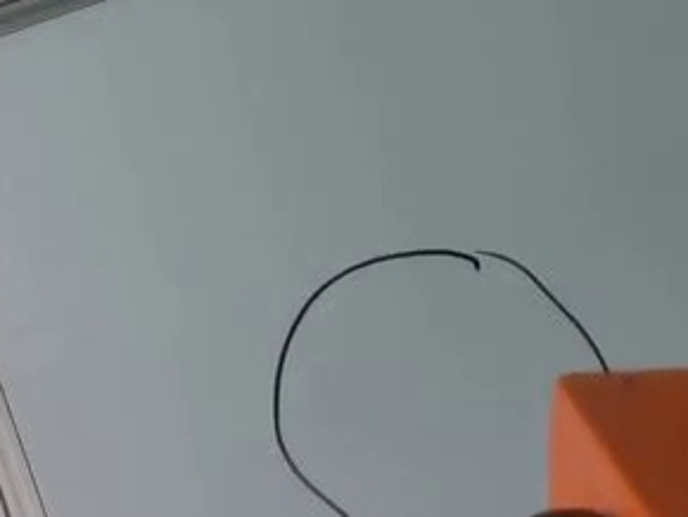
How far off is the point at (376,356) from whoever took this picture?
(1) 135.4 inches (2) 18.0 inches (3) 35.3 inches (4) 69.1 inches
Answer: (2)
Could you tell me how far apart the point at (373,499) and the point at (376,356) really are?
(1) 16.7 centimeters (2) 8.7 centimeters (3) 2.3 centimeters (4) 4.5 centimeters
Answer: (4)
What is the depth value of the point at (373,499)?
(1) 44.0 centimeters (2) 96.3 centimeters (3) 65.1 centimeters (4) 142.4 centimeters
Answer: (1)
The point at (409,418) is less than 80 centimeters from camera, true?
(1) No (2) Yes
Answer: (2)
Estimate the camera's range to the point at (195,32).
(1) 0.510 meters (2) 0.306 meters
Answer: (1)
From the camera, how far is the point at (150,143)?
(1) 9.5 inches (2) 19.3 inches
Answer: (2)
